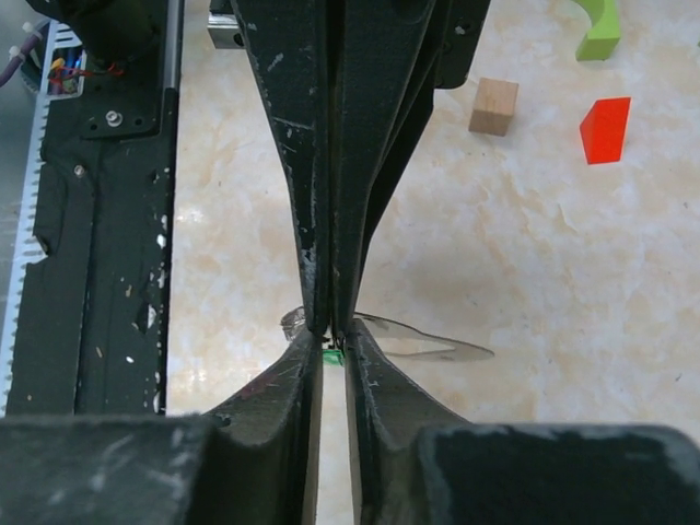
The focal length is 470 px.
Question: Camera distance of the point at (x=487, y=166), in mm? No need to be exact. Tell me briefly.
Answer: Around 377 mm.

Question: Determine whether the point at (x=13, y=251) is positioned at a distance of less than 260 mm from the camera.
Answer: Nope

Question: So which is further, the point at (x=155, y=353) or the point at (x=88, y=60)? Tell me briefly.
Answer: That would be the point at (x=88, y=60).

